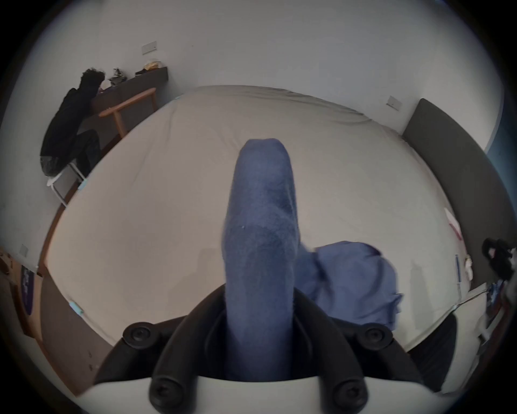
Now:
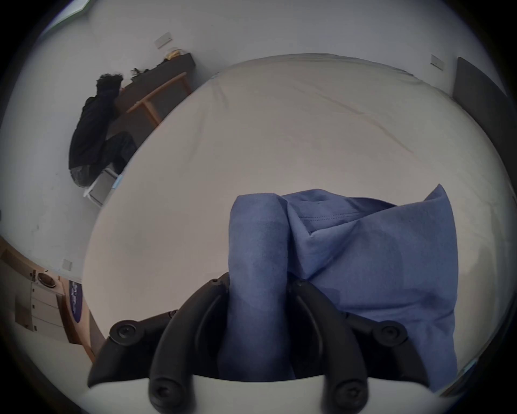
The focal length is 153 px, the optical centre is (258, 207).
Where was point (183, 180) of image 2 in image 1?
[123, 197]
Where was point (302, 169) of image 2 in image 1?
[179, 200]
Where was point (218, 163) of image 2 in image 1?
[142, 190]
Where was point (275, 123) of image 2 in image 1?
[181, 166]
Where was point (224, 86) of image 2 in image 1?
[173, 116]
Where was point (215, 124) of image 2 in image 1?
[150, 157]
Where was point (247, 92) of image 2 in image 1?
[181, 130]
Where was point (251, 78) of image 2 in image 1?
[194, 113]
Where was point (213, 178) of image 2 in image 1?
[137, 198]
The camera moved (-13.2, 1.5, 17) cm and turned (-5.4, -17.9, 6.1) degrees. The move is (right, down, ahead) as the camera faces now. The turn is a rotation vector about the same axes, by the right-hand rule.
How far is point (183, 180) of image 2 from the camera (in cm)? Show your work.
Match in image 1: (123, 197)
Lens distortion: too large to triangulate
Depth by eye ~ 23.0 cm
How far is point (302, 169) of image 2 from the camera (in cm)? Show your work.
Match in image 1: (179, 200)
Lens distortion: too large to triangulate
Depth by eye ~ 18.6 cm
